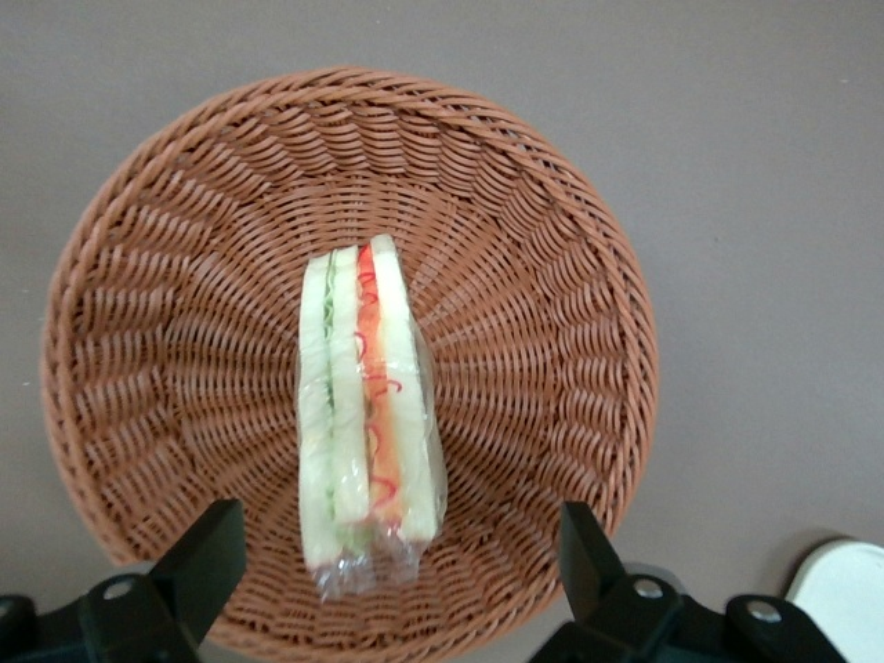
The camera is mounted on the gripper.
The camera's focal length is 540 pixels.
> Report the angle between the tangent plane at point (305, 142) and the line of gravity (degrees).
26°
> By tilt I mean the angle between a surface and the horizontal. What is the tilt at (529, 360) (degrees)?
5°
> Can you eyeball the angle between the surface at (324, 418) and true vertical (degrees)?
58°
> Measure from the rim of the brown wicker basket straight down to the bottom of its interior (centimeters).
4.8 centimeters
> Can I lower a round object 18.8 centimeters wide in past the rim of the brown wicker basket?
yes
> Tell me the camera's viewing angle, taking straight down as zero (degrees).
6°
